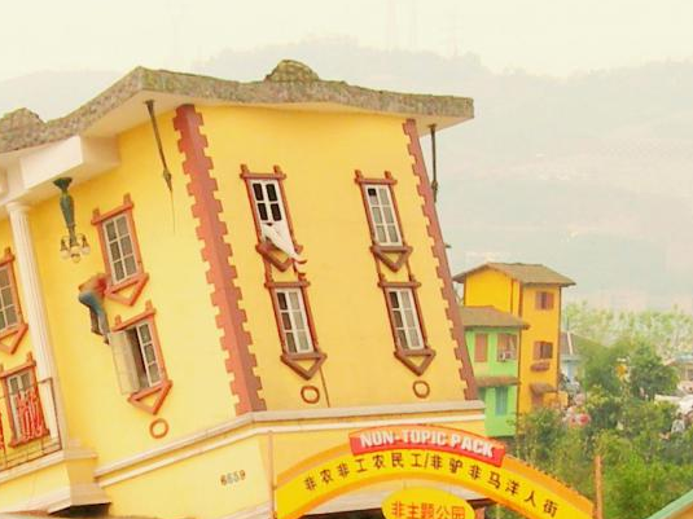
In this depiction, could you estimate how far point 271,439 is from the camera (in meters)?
33.0

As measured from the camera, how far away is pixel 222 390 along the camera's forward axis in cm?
3473

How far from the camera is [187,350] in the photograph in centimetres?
3539

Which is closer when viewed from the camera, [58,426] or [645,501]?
[58,426]

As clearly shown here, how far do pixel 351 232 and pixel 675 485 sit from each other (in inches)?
1304

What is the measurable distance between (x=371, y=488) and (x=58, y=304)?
749cm

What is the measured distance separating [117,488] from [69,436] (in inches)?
61.8

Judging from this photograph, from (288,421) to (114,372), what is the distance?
14.0ft

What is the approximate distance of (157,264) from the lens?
118 feet

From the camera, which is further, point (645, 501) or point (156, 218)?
point (645, 501)

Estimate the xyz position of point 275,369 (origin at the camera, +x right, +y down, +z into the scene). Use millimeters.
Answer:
(-1297, 2006, 35141)

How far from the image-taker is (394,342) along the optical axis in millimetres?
37794

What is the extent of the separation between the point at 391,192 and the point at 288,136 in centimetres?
298

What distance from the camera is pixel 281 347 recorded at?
3538cm

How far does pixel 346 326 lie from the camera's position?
121 ft

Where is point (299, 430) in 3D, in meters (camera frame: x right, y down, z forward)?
(-0.84, 3.08, 34.71)

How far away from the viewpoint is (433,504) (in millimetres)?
33642

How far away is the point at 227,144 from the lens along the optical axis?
35.6 metres

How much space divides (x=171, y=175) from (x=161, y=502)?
6.10m

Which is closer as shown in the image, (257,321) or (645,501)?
(257,321)

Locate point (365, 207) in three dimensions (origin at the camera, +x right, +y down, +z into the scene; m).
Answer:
(0.38, -1.02, 38.13)
